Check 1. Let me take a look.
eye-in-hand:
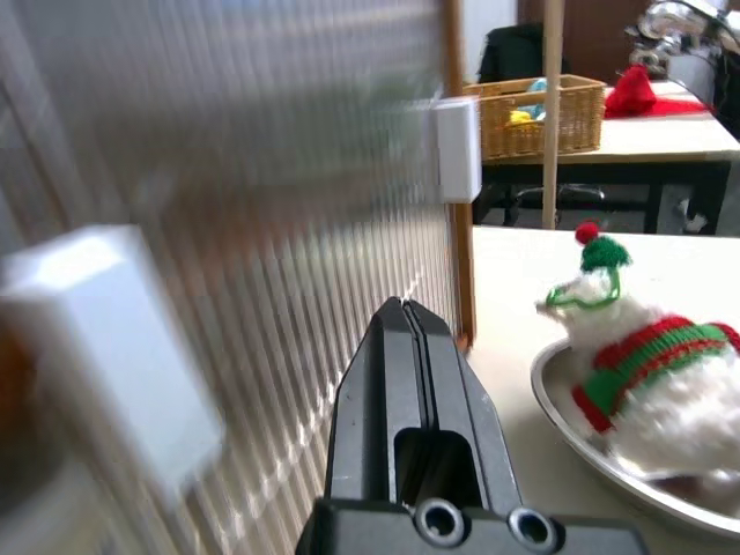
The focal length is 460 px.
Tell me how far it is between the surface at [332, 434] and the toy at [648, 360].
8.6 in.
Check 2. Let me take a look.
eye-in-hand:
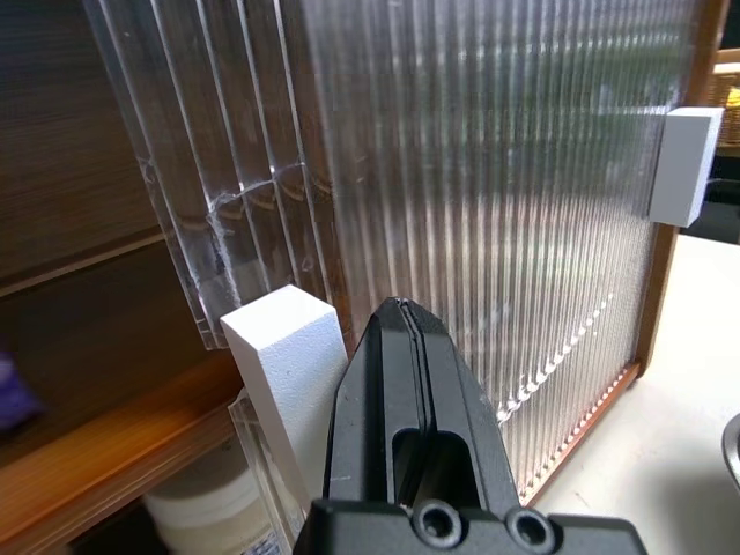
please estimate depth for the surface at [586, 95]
6.0 in.
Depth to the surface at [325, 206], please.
3.9 in.
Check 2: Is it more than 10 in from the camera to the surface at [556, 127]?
No.
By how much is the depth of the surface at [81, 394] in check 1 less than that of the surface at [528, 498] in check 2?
4.9 in.
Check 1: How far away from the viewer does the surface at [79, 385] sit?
3.6 in.
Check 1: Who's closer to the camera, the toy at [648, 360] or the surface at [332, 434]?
The surface at [332, 434].
